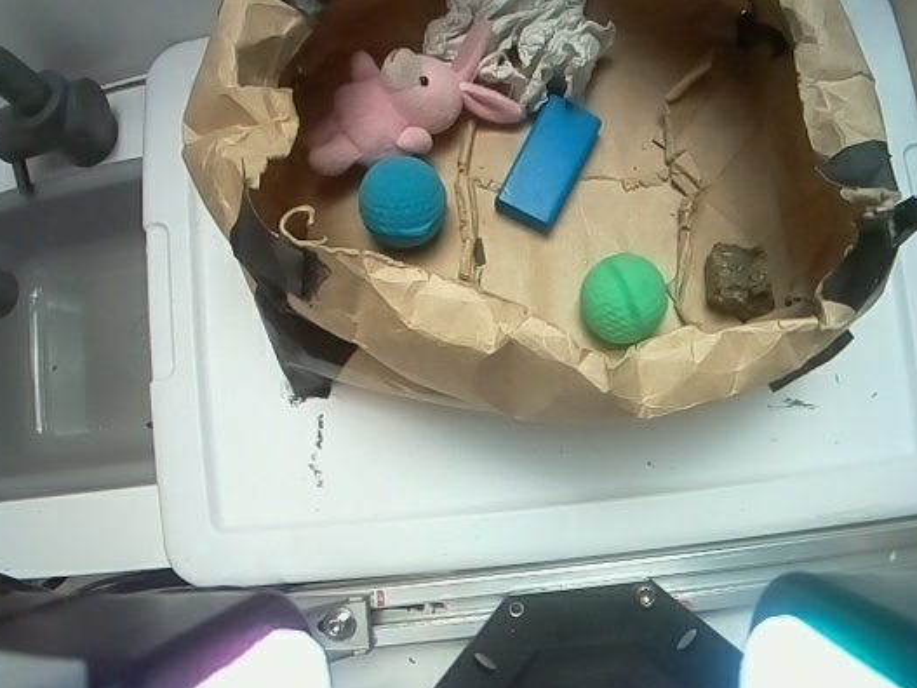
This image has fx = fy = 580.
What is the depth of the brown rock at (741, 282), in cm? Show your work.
Real span ≈ 2.8 cm
Endpoints: (705, 282), (769, 282)
Apparent span = 769 - 705 = 64 px
Distance from the camera = focal length · real span / apparent span = 580 · 2.8 / 64 = 25.4 cm
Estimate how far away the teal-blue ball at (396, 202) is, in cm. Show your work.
Real span ≈ 3.7 cm
Endpoints: (359, 202), (446, 202)
Apparent span = 446 - 359 = 87 px
Distance from the camera = focal length · real span / apparent span = 580 · 3.7 / 87 = 24.7 cm
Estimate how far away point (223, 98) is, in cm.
18.1
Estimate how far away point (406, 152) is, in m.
0.26
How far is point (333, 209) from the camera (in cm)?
26.3
